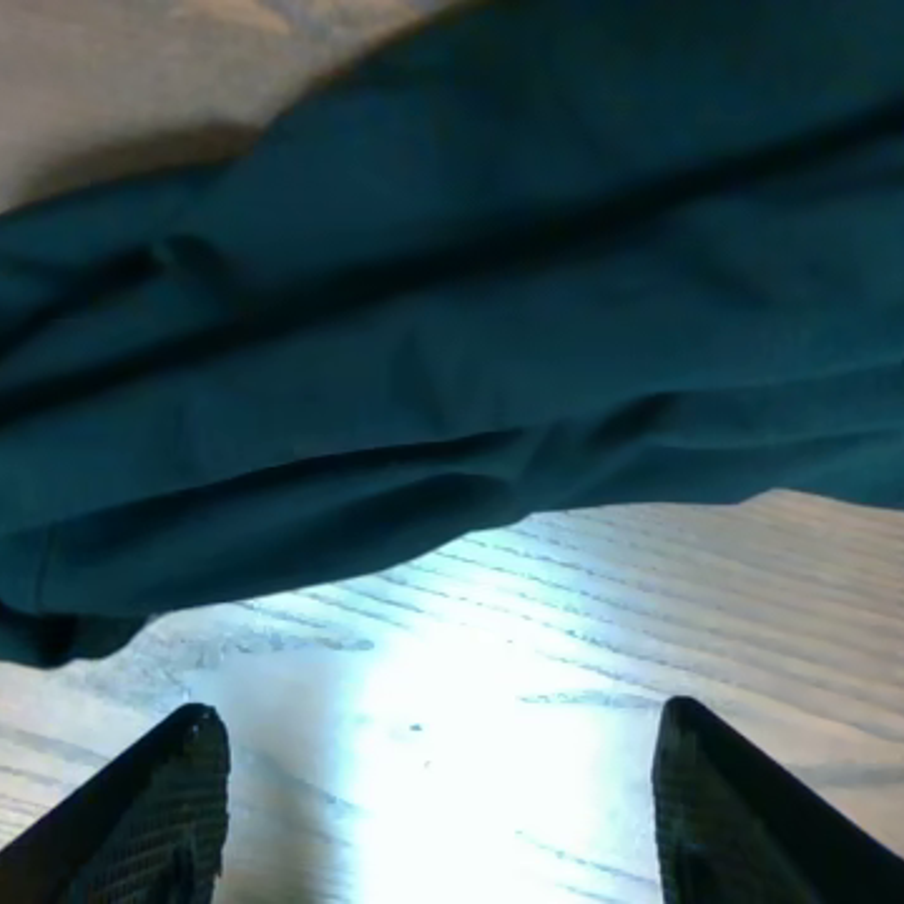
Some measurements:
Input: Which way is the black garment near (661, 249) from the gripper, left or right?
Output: Should be right.
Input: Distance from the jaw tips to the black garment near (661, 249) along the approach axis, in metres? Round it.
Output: 0.13 m along the approach axis.
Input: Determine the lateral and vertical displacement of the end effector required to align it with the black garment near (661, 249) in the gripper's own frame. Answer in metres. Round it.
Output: It's 0.06 m right and 0.03 m up.
